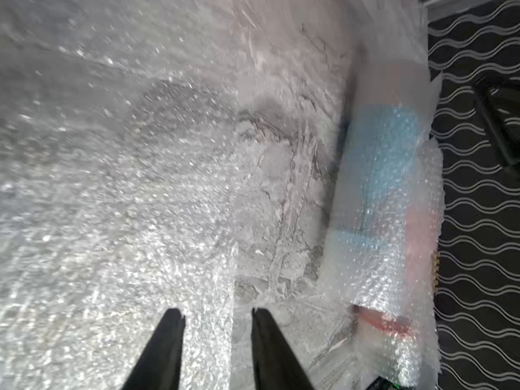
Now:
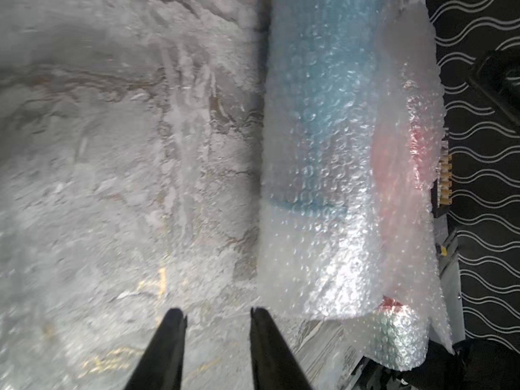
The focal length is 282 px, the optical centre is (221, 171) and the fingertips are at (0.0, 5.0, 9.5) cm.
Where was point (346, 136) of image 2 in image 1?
[395, 196]
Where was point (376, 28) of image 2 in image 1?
[414, 145]
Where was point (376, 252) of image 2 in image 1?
[402, 275]
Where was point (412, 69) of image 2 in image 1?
[429, 174]
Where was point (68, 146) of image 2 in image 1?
[256, 157]
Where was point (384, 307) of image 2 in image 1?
[394, 330]
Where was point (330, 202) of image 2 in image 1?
[381, 233]
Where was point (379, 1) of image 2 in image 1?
[418, 132]
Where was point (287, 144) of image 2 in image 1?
[358, 194]
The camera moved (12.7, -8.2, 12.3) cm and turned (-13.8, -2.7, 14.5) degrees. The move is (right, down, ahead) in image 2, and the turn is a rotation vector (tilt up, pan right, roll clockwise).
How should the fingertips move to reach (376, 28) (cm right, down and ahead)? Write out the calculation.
Same point in image 1: (414, 145)
Lens distortion: small
Without the rotation = (414, 145) rotated by (13.8, 2.7, -14.5) degrees = (427, 16)
Shift in x = 427 - 376 = 51 px
Pixels from centre = 427 - 221 = 206 px
Depth = (focal length * move right - pixels from centre * move ahead) / shift = (282 * 12.7 - 206 * 12.3) / 51 = (3581.4 - 2533.8) / 51 = 1047.6 / 51 = 20.5 cm
Right of the camera ~ 11.3 cm
Down from the camera ~ -9.7 cm
Offset = (right, down, depth) - fingertips = (11.3, -9.7, 20.5) - (0.0, 5.0, 9.5) = (11.3, -14.7, 11.0) cm
Would the fingertips close on that exact spot? no
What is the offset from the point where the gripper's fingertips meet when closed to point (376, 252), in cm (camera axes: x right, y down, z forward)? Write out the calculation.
Same point in image 1: (402, 275)
Lens distortion: small
Without the rotation = (402, 275) rotated by (13.8, 2.7, -14.5) degrees = (426, 157)
Shift in y = 157 - 252 = -95 px
Pixels from centre = 157 - 171 = -14 px
Depth = (focal length * move down - pixels from centre * move ahead) / shift = (282 * (-8.2) - (-14) * 12.3) / (-95) = (-2312.4 - (-172.2)) / (-95) = -2140.2 / (-95) = 22.5 cm
Right of the camera ~ 12.4 cm
Down from the camera ~ 6.1 cm
Offset = (right, down, depth) - fingertips = (12.4, 6.1, 22.5) - (0.0, 5.0, 9.5) = (12.4, 1.1, 13.0) cm
Would the fingertips close on that exact spot? no
